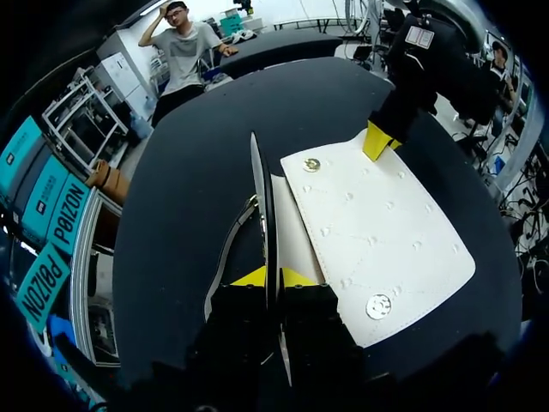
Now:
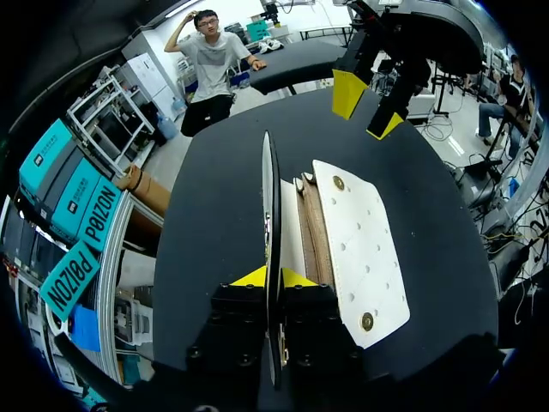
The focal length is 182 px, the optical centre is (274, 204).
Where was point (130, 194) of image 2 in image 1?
[99, 191]
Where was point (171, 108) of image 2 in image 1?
[144, 107]
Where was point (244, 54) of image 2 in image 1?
[216, 43]
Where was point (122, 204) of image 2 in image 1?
[90, 202]
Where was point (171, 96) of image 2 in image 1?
[144, 95]
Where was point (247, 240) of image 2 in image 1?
[208, 215]
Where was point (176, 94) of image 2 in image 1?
[149, 93]
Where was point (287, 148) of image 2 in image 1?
[257, 112]
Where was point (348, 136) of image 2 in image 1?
[326, 96]
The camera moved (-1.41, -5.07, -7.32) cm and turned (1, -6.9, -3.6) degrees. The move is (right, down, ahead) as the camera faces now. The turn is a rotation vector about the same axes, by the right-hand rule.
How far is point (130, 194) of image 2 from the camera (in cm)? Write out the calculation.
Match in image 1: (99, 191)
Lens distortion: too large to triangulate
Depth ≈ 73.3 cm
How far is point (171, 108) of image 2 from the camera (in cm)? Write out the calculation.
Match in image 1: (144, 107)
Lens distortion: too large to triangulate
Depth ≈ 336.9 cm
